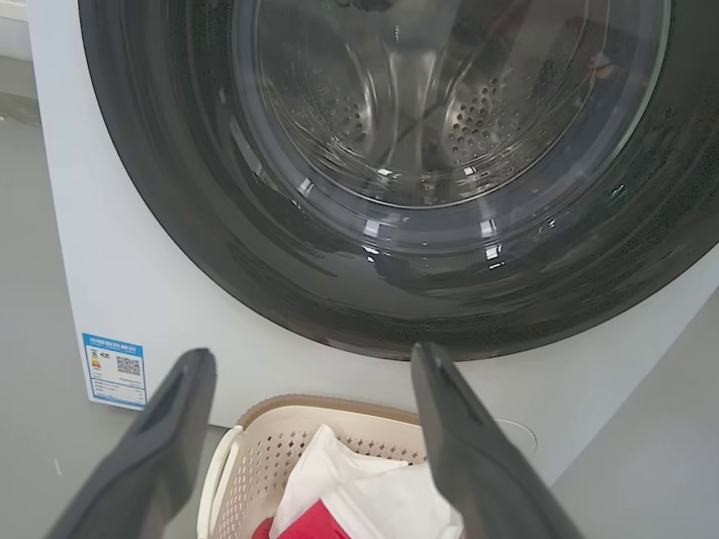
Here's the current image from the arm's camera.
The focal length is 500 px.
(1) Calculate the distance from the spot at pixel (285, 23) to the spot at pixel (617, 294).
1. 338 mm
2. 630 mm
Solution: 1
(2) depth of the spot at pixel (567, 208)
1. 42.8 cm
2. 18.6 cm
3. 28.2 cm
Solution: 1
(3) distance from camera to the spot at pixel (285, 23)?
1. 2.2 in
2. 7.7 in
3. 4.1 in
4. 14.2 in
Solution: 4
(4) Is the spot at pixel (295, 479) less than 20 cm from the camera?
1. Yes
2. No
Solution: 2
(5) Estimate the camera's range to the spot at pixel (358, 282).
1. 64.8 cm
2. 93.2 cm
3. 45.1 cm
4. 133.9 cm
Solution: 3
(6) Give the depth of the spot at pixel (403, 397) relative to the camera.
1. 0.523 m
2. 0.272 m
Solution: 1
